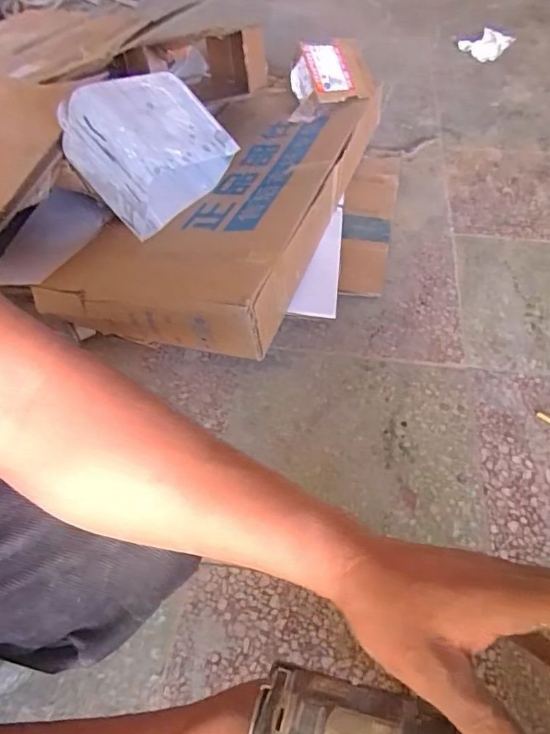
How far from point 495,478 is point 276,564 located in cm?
54.5

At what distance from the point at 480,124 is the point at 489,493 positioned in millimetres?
1211

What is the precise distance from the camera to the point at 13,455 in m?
0.30

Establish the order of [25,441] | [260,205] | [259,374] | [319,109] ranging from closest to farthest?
[25,441], [259,374], [260,205], [319,109]

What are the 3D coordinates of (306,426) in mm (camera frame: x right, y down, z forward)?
(52, 98, 809)

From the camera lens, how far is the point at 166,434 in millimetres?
313

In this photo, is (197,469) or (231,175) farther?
(231,175)

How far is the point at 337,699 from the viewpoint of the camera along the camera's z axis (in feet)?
0.92

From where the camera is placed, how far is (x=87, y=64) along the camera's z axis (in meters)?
1.12

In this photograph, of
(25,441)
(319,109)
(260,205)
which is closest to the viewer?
(25,441)

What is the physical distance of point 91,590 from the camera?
1.120 ft

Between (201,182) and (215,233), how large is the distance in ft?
0.68

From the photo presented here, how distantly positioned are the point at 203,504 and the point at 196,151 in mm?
745

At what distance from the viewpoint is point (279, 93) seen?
51.50 inches

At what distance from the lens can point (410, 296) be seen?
3.313ft

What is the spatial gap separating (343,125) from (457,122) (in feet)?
1.56

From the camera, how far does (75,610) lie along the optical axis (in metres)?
0.34

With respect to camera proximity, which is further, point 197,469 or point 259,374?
point 259,374

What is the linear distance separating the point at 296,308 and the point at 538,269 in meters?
0.54

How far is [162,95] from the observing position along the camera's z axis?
3.018 feet

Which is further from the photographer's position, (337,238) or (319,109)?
(319,109)

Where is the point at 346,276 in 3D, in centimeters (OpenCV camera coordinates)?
(14.7, -18.5, 104.4)

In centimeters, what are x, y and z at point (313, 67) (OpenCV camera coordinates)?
(9.7, -73.9, 128.5)
